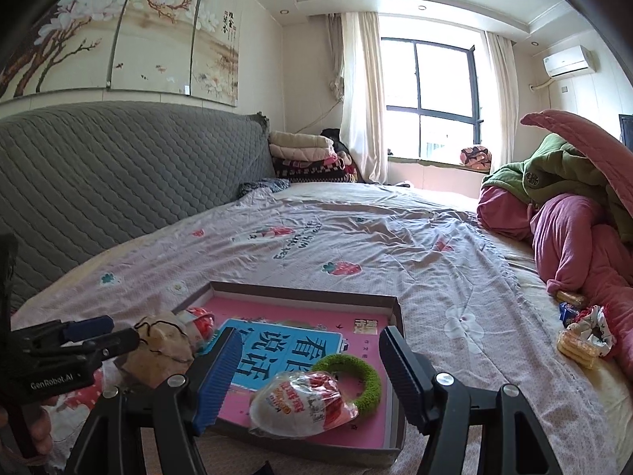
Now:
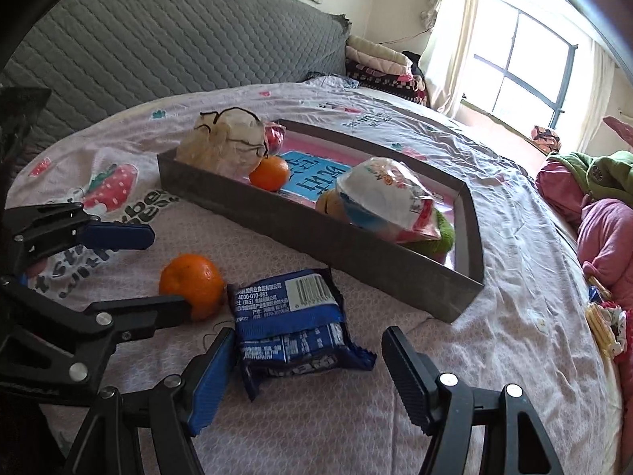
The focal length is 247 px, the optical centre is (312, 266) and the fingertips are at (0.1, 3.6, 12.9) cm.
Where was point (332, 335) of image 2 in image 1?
out of view
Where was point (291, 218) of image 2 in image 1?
[231, 429]
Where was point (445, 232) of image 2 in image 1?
[365, 399]
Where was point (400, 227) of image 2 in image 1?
[311, 435]
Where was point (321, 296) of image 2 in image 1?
out of view
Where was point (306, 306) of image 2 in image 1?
out of view
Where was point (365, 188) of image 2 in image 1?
[271, 418]
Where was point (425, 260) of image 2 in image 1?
[342, 448]
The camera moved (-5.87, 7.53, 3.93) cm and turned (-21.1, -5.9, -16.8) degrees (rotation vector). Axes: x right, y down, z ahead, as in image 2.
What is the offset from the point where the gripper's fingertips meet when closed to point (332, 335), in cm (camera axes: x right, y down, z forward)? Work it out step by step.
Same point in image 1: out of view, so can't triangulate
Depth by eye ≈ 10.4 cm
Right of the camera = (x − centre x) × depth / focal length = (332 − 312) × 10.4 / 247 = 0.8 cm
Down from the camera = (y − centre y) × depth / focal length = (335 − 266) × 10.4 / 247 = 2.9 cm
From the fingertips = (right, down, depth) − fingertips = (0.8, 2.9, 10.4) − (0.1, 3.6, 12.9) = (0.7, -0.7, -2.5) cm
Would the fingertips close on that exact spot? maybe
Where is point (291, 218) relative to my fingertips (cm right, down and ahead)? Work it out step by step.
Same point in image 1: (231, 429)
Lens distortion: too large to triangulate
Depth by eye ≈ 16.1 cm
Right of the camera = (x − centre x) × depth / focal length = (291 − 312) × 16.1 / 247 = -1.4 cm
Down from the camera = (y − centre y) × depth / focal length = (218 − 266) × 16.1 / 247 = -3.1 cm
From the fingertips = (right, down, depth) − fingertips = (-1.4, -3.1, 16.1) − (0.1, 3.6, 12.9) = (-1.5, -6.7, 3.2) cm
Would the fingertips close on that exact spot? no
